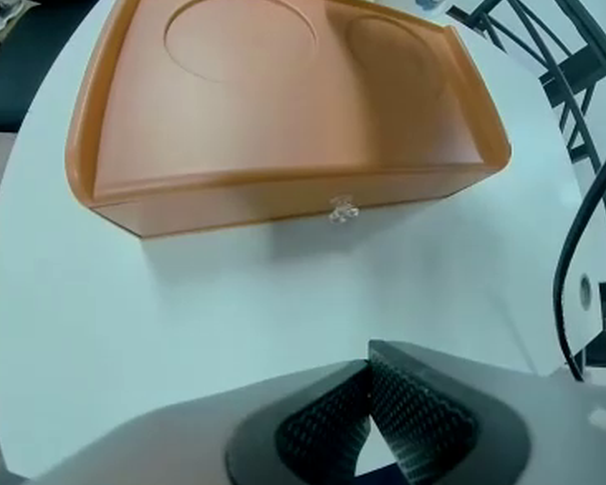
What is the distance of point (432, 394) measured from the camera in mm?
61

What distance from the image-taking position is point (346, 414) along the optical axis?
8.4cm

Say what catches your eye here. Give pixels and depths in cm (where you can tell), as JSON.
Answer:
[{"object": "orange box", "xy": [288, 106], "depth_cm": 11.4}, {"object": "white table", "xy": [154, 320]}, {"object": "tiny clasp", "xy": [341, 211]}]

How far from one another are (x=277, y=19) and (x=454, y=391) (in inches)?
7.71

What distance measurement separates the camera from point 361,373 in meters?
0.09

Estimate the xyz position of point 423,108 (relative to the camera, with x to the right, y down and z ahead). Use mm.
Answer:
(74, -87, 134)

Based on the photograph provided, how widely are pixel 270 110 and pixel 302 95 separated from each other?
19mm

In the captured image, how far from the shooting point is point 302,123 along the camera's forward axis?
114 mm

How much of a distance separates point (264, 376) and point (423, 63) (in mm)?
247

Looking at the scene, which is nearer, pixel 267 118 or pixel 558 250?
pixel 267 118

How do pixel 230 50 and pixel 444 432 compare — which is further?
pixel 230 50

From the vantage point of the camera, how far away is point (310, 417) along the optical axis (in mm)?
68

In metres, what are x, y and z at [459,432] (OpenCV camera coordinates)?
(0.039, 0.053, 0.050)

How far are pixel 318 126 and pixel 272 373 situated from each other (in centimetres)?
15.6

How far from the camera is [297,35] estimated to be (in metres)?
0.12

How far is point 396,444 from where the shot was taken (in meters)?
0.08

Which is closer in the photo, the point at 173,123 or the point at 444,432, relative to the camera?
the point at 444,432

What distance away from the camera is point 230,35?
0.365 feet
